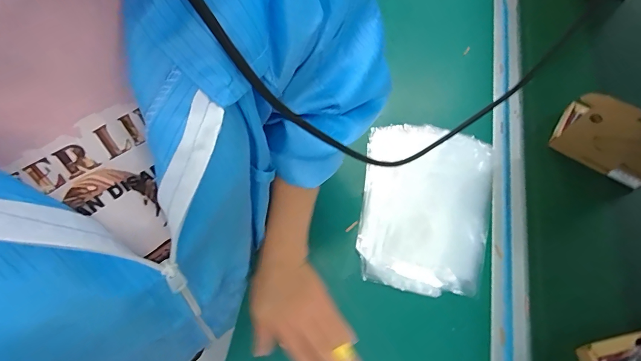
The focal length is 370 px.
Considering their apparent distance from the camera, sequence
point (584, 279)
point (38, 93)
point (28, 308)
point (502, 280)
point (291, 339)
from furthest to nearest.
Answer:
point (584, 279) > point (502, 280) > point (291, 339) > point (28, 308) > point (38, 93)

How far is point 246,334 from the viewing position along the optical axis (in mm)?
436

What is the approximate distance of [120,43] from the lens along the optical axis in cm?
16.9

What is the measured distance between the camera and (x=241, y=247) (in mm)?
350

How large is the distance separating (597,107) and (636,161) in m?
0.095

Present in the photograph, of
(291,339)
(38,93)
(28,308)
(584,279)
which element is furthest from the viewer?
(584,279)

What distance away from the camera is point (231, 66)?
0.627 ft

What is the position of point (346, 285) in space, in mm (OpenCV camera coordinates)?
(33, 133, 465)

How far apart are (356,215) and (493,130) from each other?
0.263 metres

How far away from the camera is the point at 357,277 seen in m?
0.466

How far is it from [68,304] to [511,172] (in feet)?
1.804

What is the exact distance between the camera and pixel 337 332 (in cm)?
41.6

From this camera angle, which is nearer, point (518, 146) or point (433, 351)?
point (433, 351)

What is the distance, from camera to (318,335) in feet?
1.354

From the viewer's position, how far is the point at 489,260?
0.477 m

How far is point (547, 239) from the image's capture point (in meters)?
0.536

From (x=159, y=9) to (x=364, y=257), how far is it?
0.373 m

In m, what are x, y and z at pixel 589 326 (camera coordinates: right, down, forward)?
(0.349, 0.190, 0.483)

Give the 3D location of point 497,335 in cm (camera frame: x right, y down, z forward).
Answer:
(20.8, 18.2, 43.4)

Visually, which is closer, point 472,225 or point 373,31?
point 373,31

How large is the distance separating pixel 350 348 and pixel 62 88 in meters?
0.368

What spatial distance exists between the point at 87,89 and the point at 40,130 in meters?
0.027
